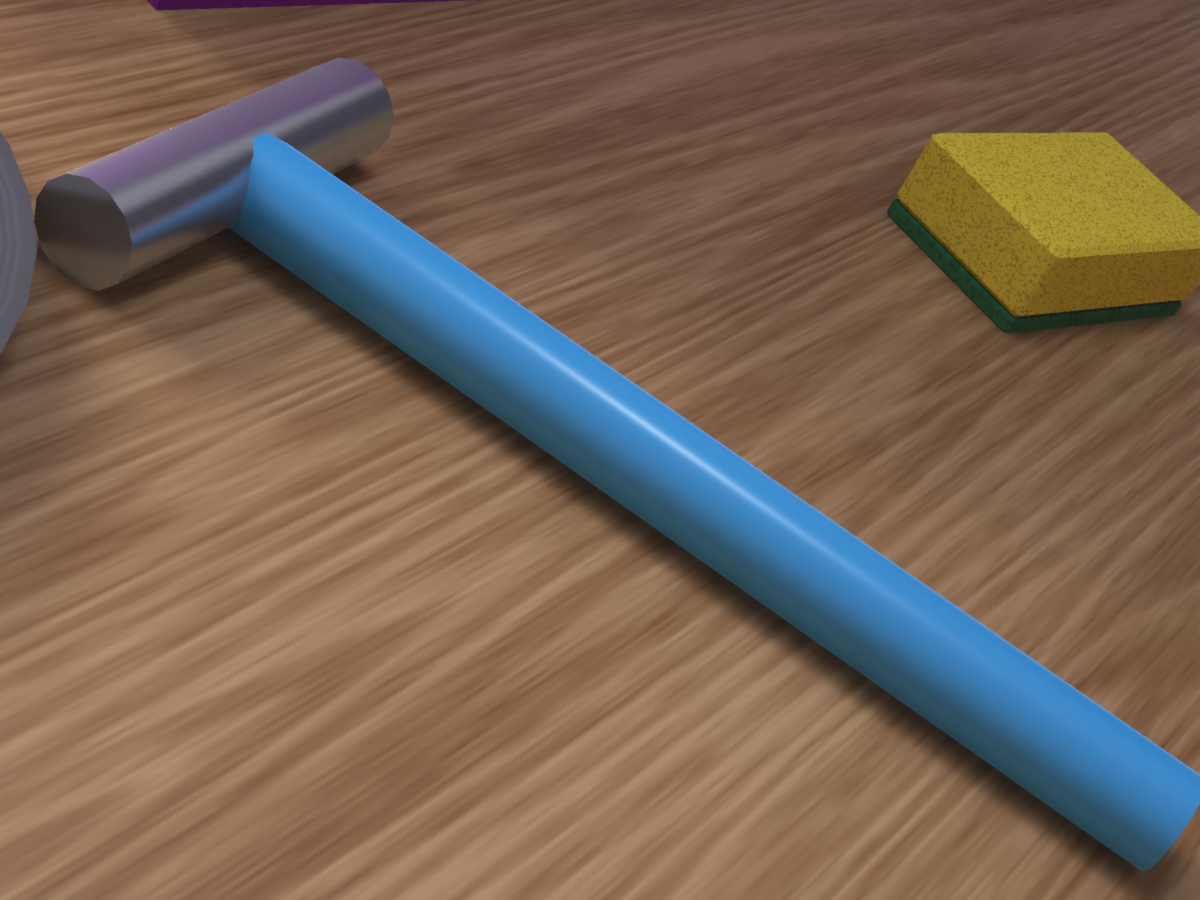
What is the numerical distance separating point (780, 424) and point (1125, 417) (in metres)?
0.14

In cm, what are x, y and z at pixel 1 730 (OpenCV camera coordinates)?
(-10.4, 4.9, 35.7)

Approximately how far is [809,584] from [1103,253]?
0.722 feet

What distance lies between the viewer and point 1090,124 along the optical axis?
793mm

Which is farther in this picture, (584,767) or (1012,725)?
(1012,725)

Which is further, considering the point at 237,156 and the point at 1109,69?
the point at 1109,69

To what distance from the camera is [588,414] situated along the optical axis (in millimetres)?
466

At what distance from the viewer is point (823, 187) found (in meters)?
0.65

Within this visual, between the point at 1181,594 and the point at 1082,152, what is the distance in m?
0.18

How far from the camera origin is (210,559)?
1.346 ft

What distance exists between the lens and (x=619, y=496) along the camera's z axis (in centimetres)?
47.0

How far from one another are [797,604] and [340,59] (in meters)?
0.19

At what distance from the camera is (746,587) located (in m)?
0.47

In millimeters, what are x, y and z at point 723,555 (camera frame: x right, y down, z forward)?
(28, 24, 462)

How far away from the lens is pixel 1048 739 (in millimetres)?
446

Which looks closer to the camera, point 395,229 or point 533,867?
point 533,867

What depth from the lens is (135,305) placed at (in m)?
0.46
